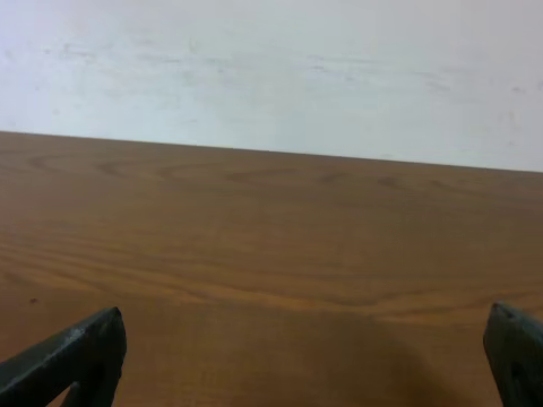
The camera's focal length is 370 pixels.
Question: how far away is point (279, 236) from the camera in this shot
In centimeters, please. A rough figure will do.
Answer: approx. 41cm

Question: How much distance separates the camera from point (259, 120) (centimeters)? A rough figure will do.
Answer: approx. 58cm

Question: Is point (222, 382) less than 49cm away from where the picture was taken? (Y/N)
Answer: Y

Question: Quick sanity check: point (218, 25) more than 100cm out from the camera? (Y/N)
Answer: N

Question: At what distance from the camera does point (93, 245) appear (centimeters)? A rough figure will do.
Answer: approx. 40cm

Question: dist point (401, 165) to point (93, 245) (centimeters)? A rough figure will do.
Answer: approx. 44cm

